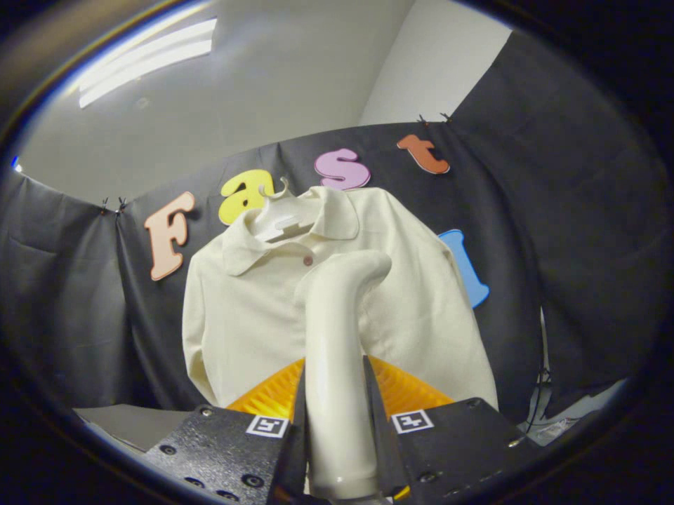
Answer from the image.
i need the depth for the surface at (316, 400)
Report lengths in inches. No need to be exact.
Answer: 3 inches or so.
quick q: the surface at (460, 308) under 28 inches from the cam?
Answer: Yep
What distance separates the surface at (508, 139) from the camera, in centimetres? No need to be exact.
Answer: It's about 71 centimetres away.
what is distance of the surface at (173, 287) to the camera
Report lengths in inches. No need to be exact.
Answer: 24 inches or so.
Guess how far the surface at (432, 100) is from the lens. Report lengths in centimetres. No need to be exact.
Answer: Its depth is about 117 centimetres.
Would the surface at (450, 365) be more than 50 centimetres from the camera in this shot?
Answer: Nope
